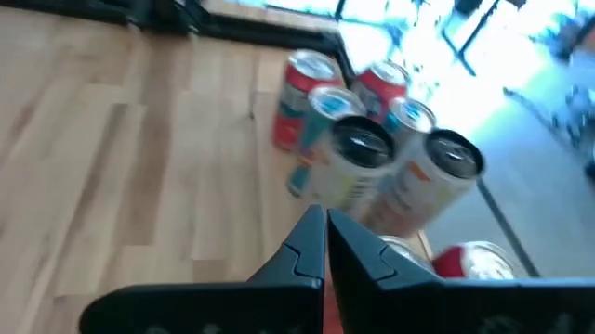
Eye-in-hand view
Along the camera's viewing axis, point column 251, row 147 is 0.47 metres out.
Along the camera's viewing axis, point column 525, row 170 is 2.07 metres out.
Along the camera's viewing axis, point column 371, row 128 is 0.24 metres out.
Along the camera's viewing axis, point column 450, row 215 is 1.62 metres out.
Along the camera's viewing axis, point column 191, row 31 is 0.59 metres out.
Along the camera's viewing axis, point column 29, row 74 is 0.44 metres out.
